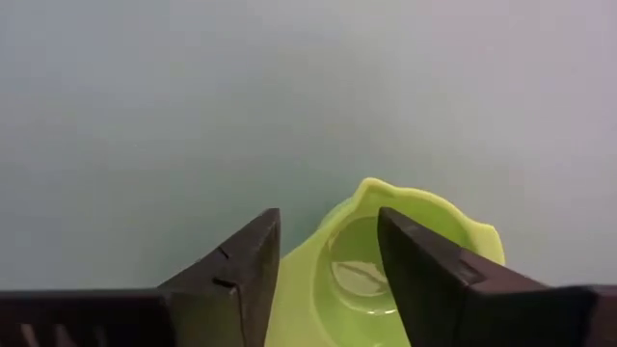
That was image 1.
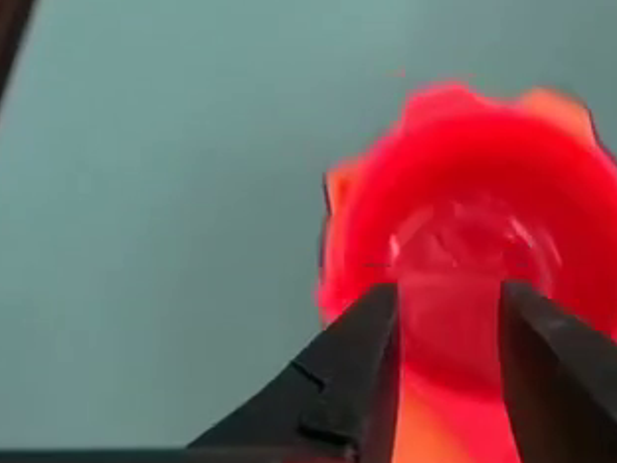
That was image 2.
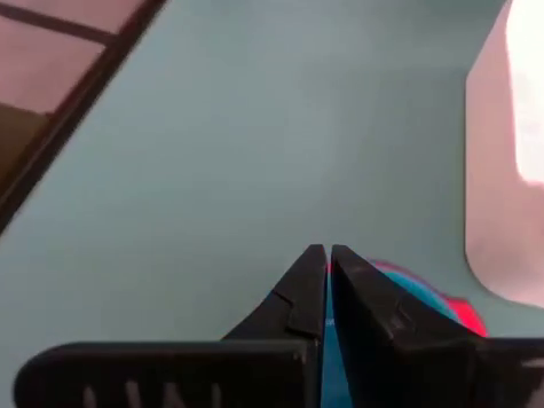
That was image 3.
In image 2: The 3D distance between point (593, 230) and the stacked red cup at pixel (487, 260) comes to 1.3 inches.
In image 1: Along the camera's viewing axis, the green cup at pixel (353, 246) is 5.4 inches out.
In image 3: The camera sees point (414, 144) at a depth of 9.3 inches.
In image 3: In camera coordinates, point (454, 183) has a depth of 8.8 inches.
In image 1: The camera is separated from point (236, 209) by 5.6 inches.
